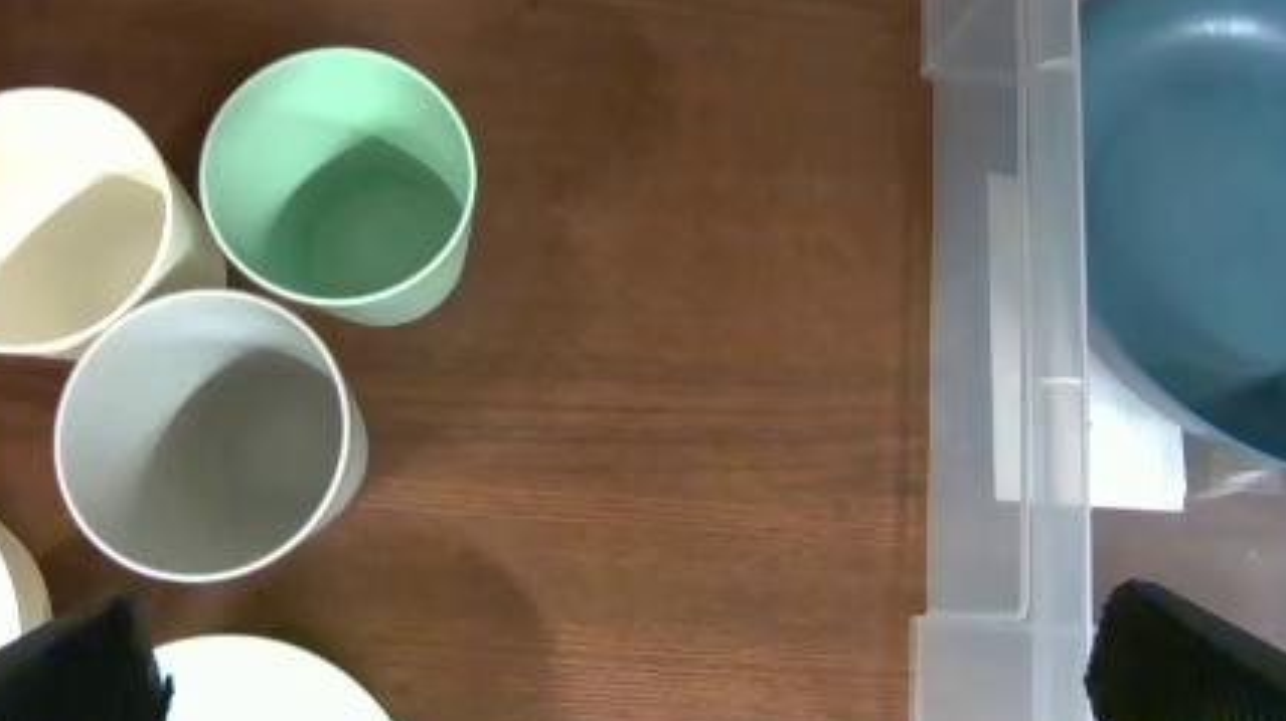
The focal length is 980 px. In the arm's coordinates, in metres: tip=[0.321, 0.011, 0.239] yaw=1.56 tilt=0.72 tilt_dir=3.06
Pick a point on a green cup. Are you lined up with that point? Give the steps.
Green cup: pixel (342, 176)
Spot straight below the gripper: (586, 579)
Gap right in the picture: about -0.089 m
Gap up in the picture: about 0.138 m
Picture right, in the arm's axes = (cos(yaw), sin(yaw)) = (cos(1.56), sin(1.56)) = (0.011, 1.000)
Picture up, in the arm's axes = (-sin(yaw), cos(yaw)) = (-1.000, 0.011)
Move = gap right * picture right + gap up * picture up = -0.089 * (0.011, 1.000) + 0.138 * (-1.000, 0.011) = (-0.139, -0.087) m
Target = tip + move = (0.321, 0.011) + (-0.139, -0.087) = (0.182, -0.076) m
Distance to move = sqrt((-0.139)^2 + (-0.087)^2) = 0.164 m
Lined up (within 0.02 m)? 0.164 >= 0.02, so no
